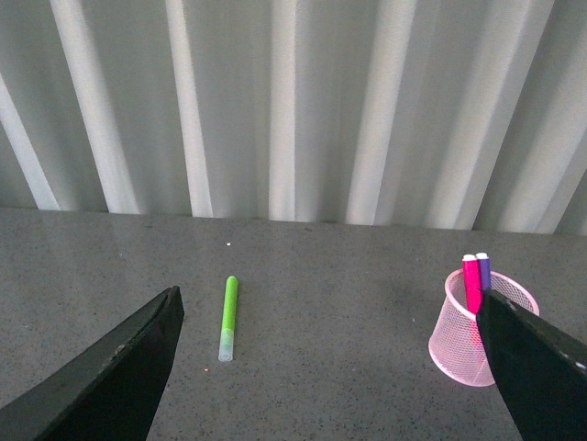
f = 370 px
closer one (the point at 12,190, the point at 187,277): point at 187,277
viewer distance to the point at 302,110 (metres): 0.565
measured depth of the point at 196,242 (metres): 0.612
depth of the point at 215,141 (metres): 0.601
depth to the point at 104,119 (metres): 0.572
